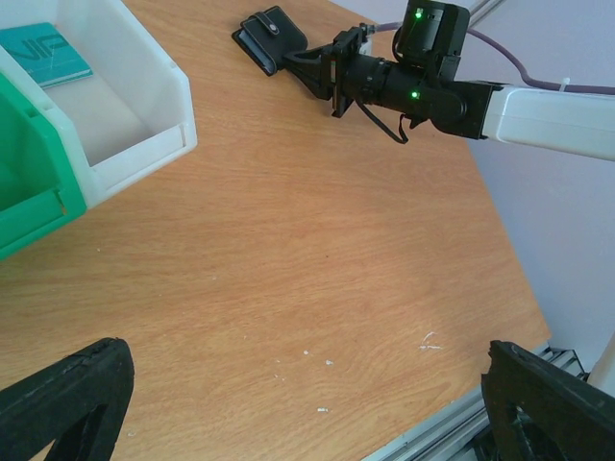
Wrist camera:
**What is the Euclidean distance from the gripper fingertips to the teal card located at (39, 48), in inches? No need to be exact.**
15

